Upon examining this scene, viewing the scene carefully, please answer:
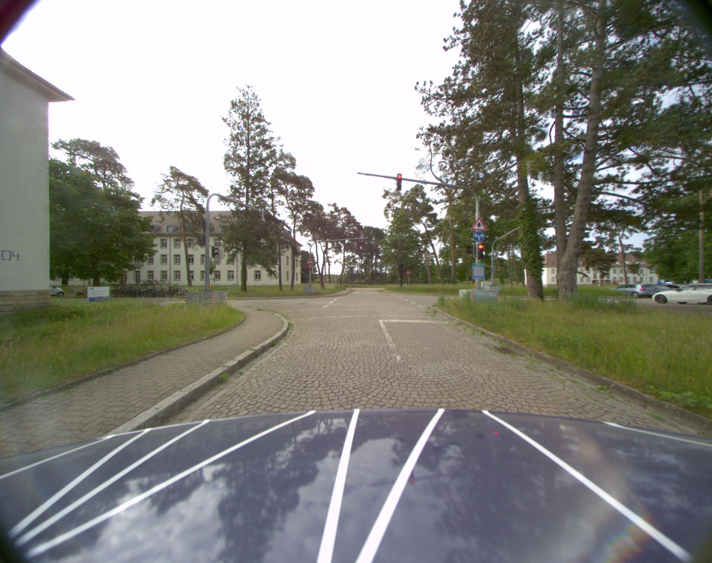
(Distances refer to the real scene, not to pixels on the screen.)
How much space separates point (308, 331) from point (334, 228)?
86.6ft

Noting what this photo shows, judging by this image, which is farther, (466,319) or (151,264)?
(151,264)

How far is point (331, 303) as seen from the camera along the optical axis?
1899cm

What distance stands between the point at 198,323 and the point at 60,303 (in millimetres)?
16702

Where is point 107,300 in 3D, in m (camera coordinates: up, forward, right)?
(-1.12, 16.78, -16.78)

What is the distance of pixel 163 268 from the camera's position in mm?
54323

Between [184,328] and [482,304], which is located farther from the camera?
[482,304]

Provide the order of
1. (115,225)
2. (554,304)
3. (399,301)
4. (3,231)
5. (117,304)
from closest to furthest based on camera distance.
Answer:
(554,304) < (3,231) < (117,304) < (399,301) < (115,225)

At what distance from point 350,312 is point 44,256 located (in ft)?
55.2

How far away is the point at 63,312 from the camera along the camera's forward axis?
1293 centimetres

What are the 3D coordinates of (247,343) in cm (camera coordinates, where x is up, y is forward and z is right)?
(-157, 670, -295)

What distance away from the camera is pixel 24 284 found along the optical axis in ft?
41.9

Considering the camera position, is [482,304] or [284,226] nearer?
[482,304]

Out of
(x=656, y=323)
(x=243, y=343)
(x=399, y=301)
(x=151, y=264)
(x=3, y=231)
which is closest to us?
(x=243, y=343)

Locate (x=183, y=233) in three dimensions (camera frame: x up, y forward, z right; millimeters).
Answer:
(9132, 45029, -31410)

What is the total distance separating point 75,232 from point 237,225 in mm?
14576

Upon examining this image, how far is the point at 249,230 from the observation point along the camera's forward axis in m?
26.2

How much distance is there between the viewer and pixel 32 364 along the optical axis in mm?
4300

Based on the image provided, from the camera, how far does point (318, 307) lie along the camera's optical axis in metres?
16.7

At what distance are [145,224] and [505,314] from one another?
119 ft

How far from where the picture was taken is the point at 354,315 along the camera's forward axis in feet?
40.8

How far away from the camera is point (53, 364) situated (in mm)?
4099

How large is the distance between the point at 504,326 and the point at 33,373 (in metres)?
10.3
